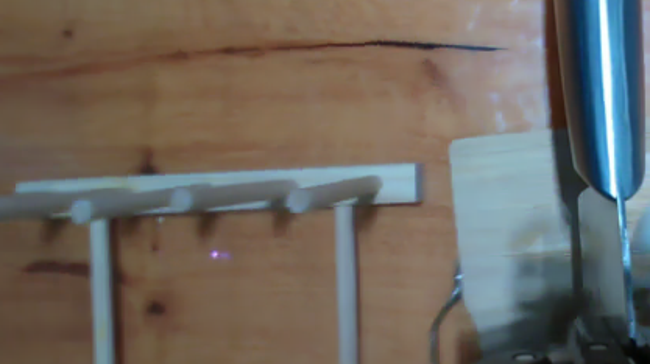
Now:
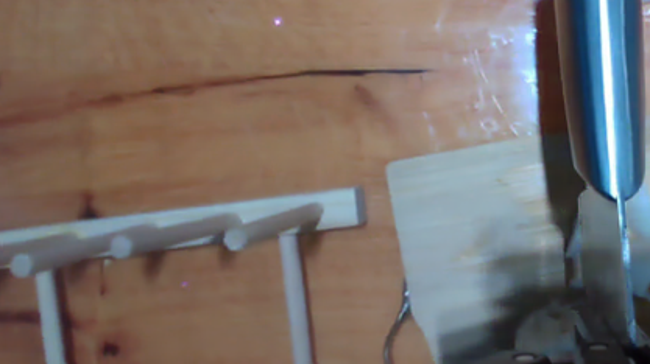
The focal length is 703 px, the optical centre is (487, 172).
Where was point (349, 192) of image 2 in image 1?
[410, 167]
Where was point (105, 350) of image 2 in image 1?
[151, 309]
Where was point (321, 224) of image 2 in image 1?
[379, 198]
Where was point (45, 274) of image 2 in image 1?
[100, 226]
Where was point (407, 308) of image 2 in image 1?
[458, 292]
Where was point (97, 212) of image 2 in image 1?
[156, 168]
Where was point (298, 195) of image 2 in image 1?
[357, 166]
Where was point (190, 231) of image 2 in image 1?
[247, 192]
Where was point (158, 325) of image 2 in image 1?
[206, 287]
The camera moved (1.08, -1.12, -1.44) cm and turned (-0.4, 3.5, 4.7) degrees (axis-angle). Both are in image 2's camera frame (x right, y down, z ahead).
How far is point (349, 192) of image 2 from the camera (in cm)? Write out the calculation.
Same point in image 1: (410, 167)
Lens distortion: small
With the camera's turn undone = (410, 167) rotated by (0.4, -3.5, -4.7) degrees = (366, 170)
Shift in y = 170 - 192 = -22 px
Pixels from centre = 170 - 172 = -2 px
Depth = (focal length * move down - pixels from centre * move ahead) / shift = (703 * (-1.12) - (-2) * (-1.44)) / (-22) = (-787.36 - 2.88) / (-22) = -790.24 / (-22) = 35.9 cm
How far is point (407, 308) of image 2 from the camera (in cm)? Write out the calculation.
Same point in image 1: (458, 292)
Lens distortion: small
With the camera's turn undone = (458, 292) rotated by (0.4, -3.5, -4.7) degrees = (425, 291)
Shift in x = 425 - 407 = 18 px
Pixels from centre = 425 - 487 = -62 px
Depth = (focal length * move right - pixels from centre * move ahead) / shift = (703 * 1.08 - (-62) * (-1.44)) / 18 = (759.24 - 89.28) / 18 = 669.96 / 18 = 37.2 cm
